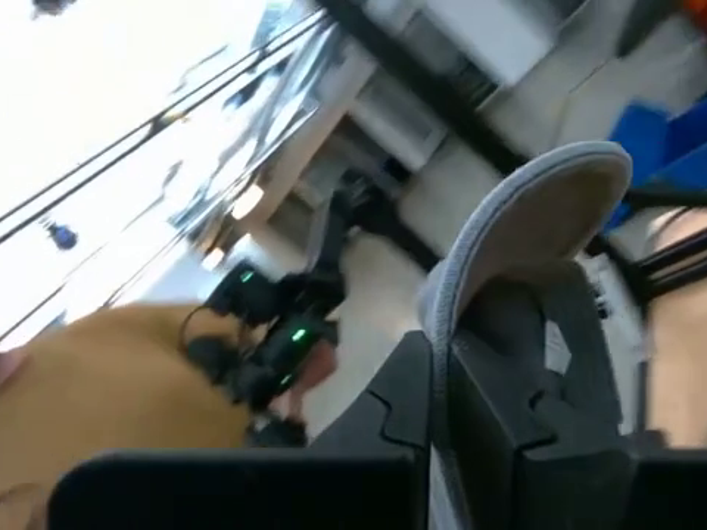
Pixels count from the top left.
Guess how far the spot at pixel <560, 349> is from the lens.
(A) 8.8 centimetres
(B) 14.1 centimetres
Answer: B
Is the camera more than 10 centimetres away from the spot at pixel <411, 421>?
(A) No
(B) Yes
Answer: A
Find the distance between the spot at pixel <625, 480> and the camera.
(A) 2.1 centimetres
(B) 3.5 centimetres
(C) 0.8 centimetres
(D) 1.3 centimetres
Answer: B
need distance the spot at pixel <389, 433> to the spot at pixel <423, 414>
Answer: 0.8 centimetres
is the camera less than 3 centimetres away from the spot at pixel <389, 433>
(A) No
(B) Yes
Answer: A
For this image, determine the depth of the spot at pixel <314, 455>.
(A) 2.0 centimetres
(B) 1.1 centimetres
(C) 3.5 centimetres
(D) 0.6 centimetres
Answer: C
